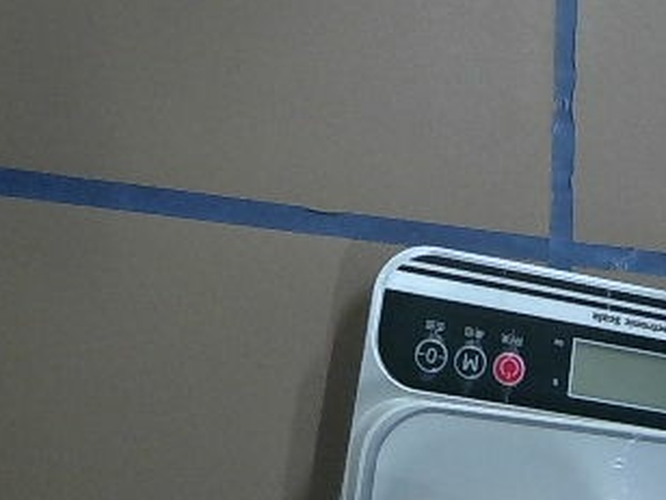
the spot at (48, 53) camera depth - 0.367 m
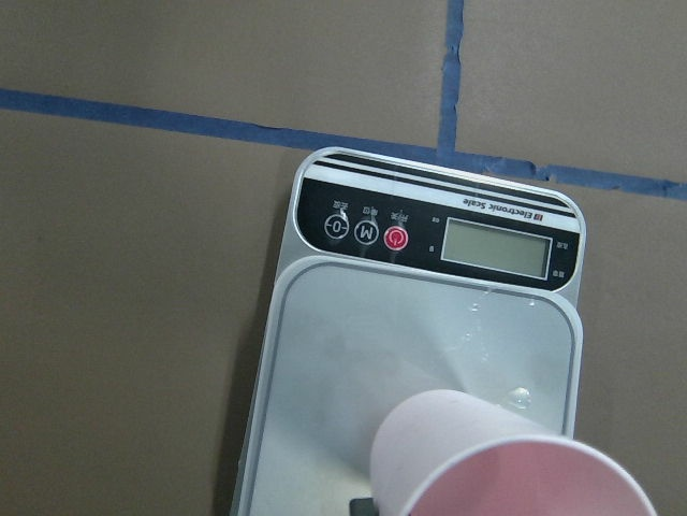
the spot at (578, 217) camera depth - 0.252 m
